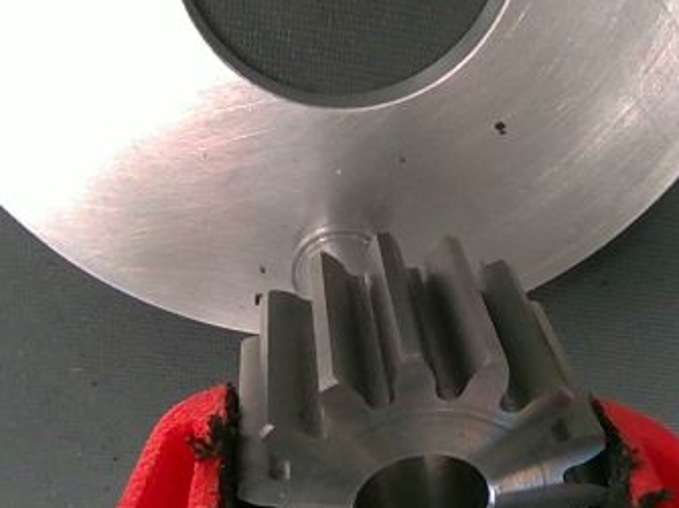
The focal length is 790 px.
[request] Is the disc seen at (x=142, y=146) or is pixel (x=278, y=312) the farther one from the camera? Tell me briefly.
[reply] Farther: the disc seen at (x=142, y=146)
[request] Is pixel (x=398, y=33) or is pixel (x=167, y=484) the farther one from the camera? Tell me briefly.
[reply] Farther: pixel (x=398, y=33)
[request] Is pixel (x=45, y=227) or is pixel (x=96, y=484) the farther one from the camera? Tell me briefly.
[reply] Farther: pixel (x=96, y=484)
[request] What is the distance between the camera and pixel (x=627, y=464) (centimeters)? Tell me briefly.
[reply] About 8.1 centimetres from the camera.
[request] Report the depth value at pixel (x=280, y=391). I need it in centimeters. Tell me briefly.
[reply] Roughly 8.3 centimetres from the viewpoint.
